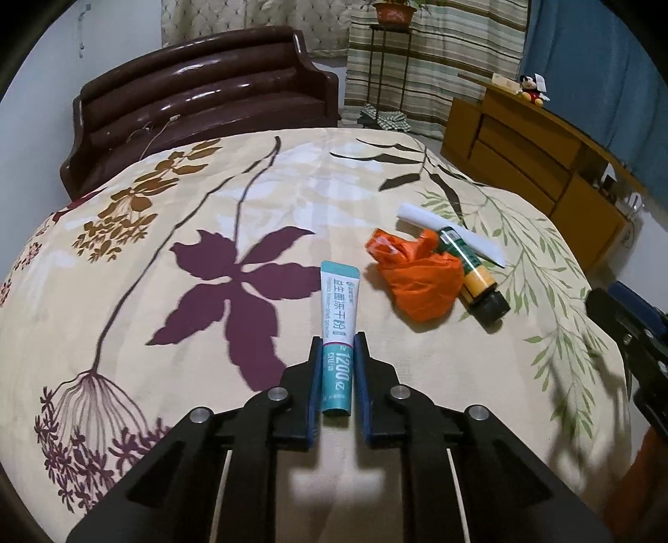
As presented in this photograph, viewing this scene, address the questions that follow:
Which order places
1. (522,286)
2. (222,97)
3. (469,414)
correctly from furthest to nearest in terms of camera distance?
(222,97) > (522,286) > (469,414)

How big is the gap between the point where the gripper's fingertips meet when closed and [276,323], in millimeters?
36

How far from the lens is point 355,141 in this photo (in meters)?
0.332

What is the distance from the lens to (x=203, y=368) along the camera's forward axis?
117 mm

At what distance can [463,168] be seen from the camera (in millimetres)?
1476

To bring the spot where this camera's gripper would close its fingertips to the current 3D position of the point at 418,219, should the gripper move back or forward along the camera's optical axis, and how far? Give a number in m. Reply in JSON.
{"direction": "forward", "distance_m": 0.049}

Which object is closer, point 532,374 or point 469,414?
point 469,414

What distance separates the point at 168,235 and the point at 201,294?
0.261 ft

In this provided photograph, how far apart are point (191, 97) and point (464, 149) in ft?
6.287

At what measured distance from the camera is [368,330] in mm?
136

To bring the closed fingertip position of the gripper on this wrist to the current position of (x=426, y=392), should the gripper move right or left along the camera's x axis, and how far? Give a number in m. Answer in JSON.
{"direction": "right", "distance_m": 0.045}

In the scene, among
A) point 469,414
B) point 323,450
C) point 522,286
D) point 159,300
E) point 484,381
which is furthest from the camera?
point 522,286

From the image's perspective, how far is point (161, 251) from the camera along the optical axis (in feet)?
0.546

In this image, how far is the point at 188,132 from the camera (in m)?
1.087

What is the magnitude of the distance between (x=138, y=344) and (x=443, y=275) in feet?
0.592

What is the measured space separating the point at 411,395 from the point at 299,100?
1854 mm

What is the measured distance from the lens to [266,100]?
4.608 ft

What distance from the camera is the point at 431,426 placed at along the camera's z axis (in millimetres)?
60

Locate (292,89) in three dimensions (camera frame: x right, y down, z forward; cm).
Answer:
(-35.1, -147.7, 154.7)

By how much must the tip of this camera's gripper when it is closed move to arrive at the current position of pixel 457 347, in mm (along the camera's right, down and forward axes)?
(68, 3, 1)

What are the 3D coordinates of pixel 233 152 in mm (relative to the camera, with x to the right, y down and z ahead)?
(-147, -182, 307)

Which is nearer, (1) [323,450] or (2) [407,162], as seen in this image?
(1) [323,450]

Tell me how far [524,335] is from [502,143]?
147.6cm

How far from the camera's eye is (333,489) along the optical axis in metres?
0.086

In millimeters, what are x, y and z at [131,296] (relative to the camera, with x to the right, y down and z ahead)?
(-147, 11, 139)

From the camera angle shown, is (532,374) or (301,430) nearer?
(301,430)

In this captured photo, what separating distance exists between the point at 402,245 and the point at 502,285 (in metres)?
0.091
